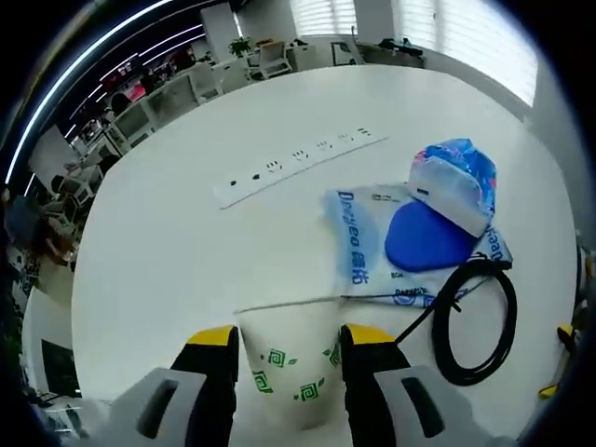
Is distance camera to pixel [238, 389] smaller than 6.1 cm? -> No
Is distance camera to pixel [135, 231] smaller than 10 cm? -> No
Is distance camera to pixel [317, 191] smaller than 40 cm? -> Yes
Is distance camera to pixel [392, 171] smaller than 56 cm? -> Yes
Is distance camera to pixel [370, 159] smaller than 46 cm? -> Yes
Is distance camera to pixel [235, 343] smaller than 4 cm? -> No
